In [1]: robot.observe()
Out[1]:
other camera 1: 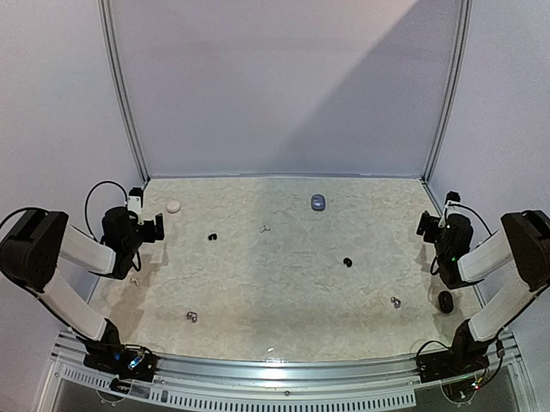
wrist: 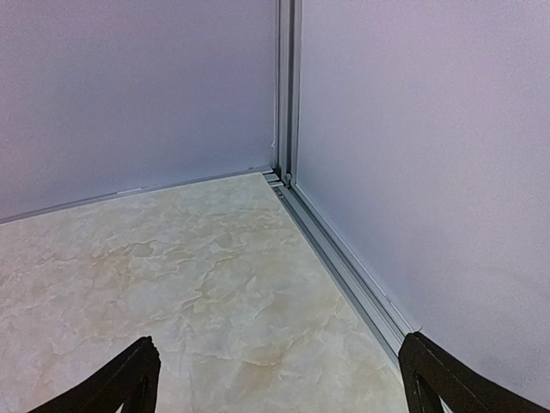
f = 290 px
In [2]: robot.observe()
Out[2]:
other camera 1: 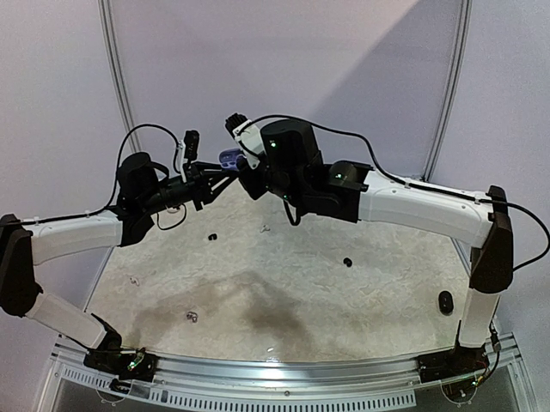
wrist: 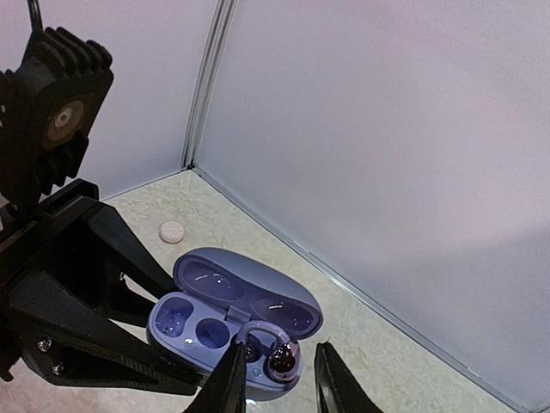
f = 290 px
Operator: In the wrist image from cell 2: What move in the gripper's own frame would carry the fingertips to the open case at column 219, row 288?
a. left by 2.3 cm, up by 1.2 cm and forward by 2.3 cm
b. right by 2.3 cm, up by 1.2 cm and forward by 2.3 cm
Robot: a
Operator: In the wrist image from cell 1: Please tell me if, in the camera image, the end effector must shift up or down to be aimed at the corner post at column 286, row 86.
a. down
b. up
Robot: b
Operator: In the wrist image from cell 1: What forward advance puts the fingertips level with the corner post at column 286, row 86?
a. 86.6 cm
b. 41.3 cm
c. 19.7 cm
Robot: b
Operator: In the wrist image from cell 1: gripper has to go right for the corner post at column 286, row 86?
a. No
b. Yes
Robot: b
